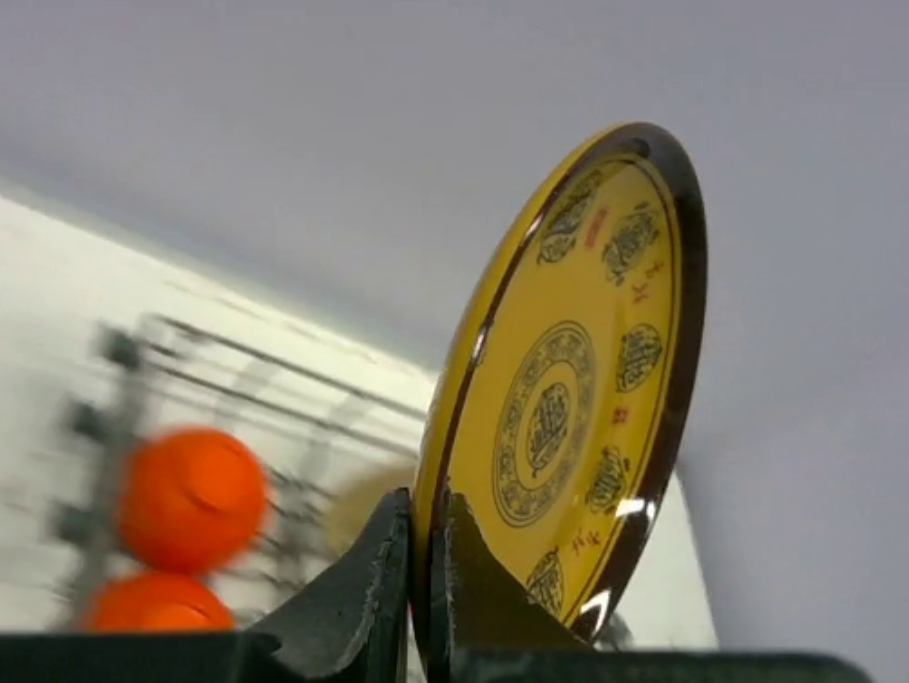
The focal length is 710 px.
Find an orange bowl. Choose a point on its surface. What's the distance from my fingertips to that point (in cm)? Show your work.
Where the fingertips would meet: pixel (423, 544), depth: about 14.8 cm
Orange bowl: pixel (194, 484), depth: about 46.3 cm
Ahead = object depth - fingertip depth = 46.3 - 14.8 = 31.5 cm
Right of the fingertips: about -16.8 cm
Down from the fingertips: about 1.3 cm
Straight-line distance = sqrt(ahead^2 + right^2 + down^2) = sqrt(31.5^2 + (-16.8)^2 + 1.3^2) = 35.7 cm
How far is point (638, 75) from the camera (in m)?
0.526
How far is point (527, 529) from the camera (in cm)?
20.2
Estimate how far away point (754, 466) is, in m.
0.997
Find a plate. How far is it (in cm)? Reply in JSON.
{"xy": [562, 399], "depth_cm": 19.6}
